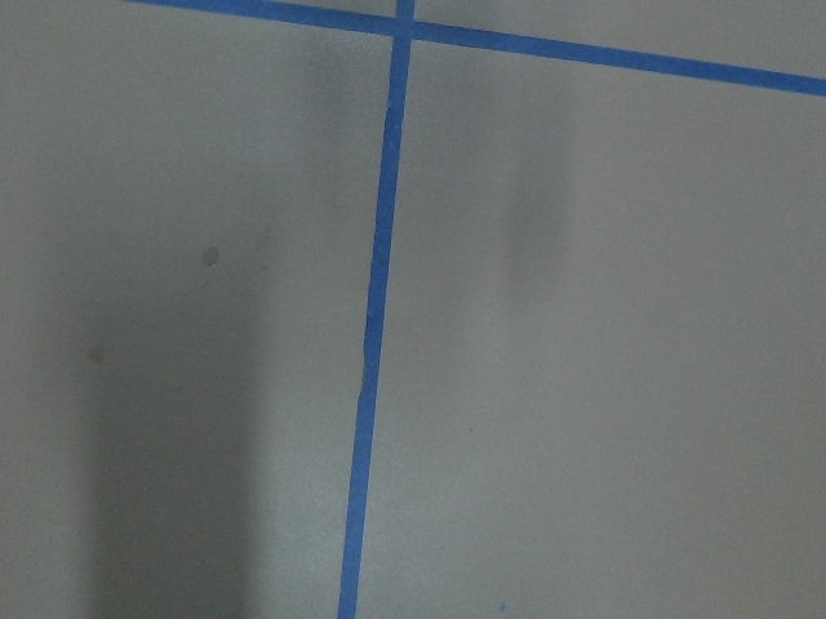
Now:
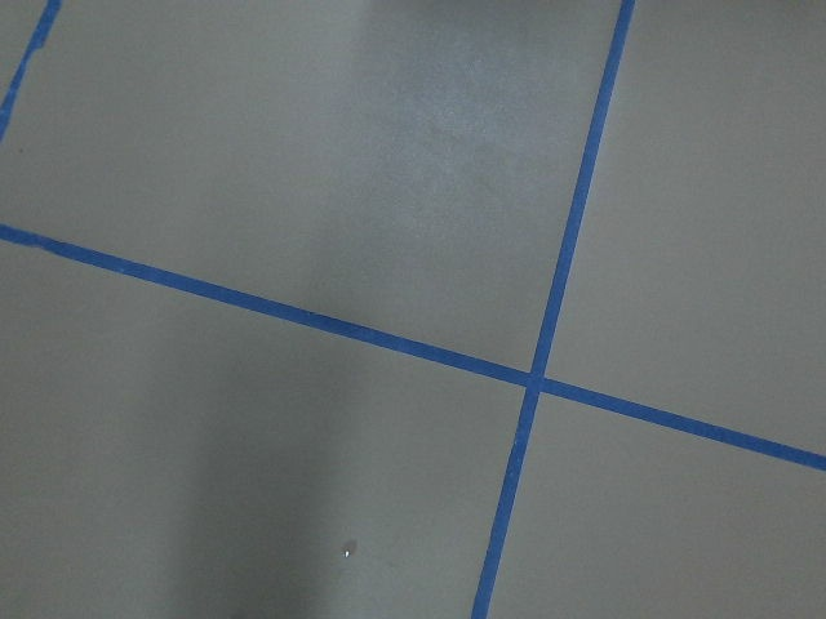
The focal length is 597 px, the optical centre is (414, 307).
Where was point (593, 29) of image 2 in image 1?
out of view
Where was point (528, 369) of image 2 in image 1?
[394, 13]
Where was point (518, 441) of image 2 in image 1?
[392, 104]
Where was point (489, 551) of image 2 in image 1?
[377, 235]
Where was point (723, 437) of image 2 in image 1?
[639, 65]
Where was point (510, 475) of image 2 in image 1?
[389, 145]
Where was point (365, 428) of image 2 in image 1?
[203, 116]
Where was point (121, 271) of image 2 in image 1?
out of view
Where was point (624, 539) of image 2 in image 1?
[532, 199]
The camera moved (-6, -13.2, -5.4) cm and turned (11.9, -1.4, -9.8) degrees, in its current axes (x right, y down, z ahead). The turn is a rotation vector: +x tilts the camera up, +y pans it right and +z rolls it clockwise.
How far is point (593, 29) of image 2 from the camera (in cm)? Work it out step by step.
Same point in image 1: out of view, so can't triangulate
Estimated depth ≈ 45.1 cm
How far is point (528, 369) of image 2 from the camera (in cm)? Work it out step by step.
Same point in image 1: (394, 13)
Lens distortion: small
Corrected for the turn = (394, 13) rotated by (-11.9, 1.4, 9.8) degrees = (446, 156)
Shift in y = 156 - 369 = -213 px
Pixels from centre = 156 - 307 = -151 px
Depth = (focal length * move down - pixels from centre * move ahead) / shift = (597 * (-13.2) - (-151) * (-5.4)) / (-213) = (-7880.4 - 815.4) / (-213) = -8695.8 / (-213) = 40.8 cm
